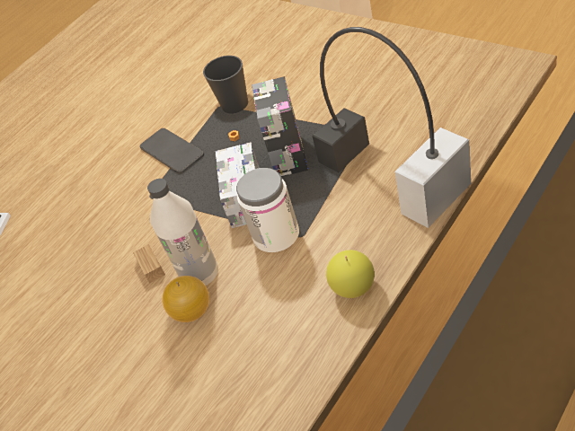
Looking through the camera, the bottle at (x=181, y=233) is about 3.8 ft away.
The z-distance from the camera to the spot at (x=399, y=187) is 4.0 ft.
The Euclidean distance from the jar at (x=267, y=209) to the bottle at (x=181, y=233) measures 0.5 ft.
